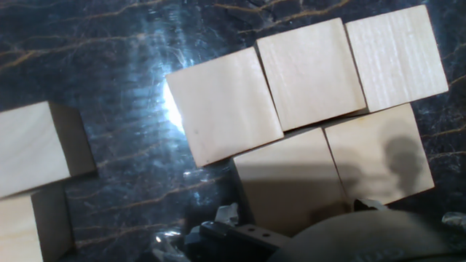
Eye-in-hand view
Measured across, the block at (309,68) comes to 2.3 inches.
